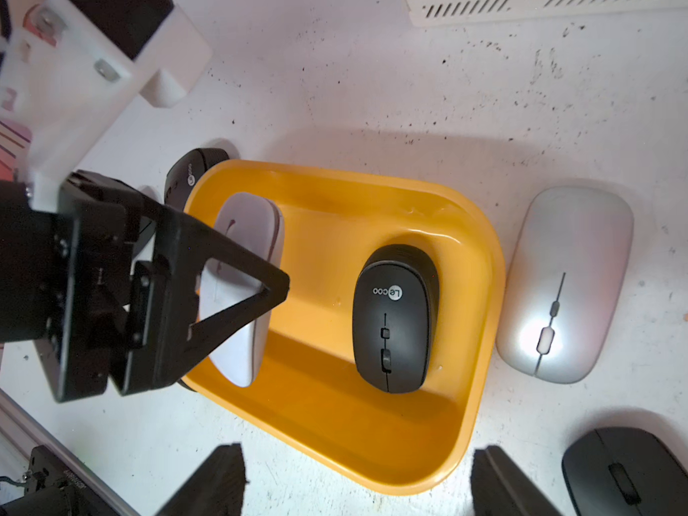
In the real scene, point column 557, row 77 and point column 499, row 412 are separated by 21.5 cm, point to point.
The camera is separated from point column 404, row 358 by 22.4 cm.
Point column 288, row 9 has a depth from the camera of 34.4 cm.
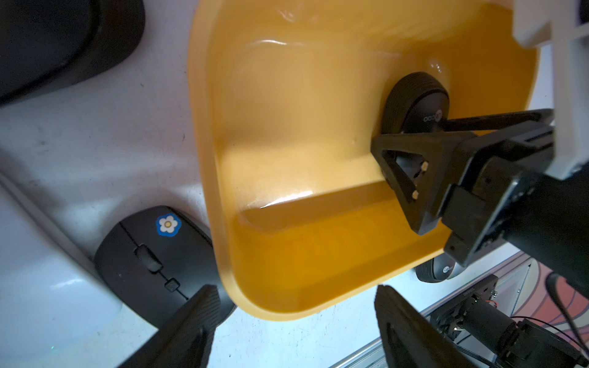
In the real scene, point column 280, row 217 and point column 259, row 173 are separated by 4.1 cm, point to point.
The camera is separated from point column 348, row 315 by 25.3 cm.
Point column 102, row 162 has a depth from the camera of 11.4 cm.
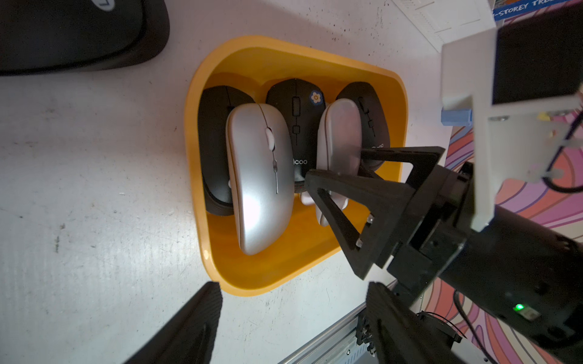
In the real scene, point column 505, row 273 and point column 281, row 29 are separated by 23.5 cm, point to point.
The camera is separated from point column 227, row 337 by 22.3 cm.
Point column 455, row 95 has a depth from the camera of 9.9 cm.
